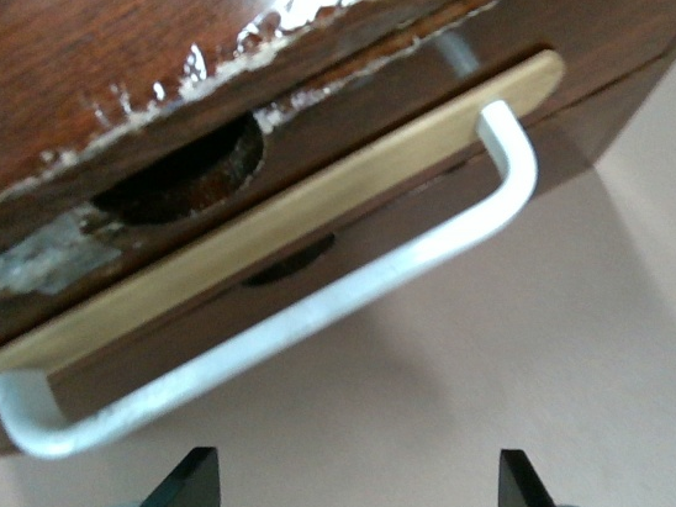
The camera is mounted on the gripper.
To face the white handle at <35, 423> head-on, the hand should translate 0.084 m left and 0.031 m up.
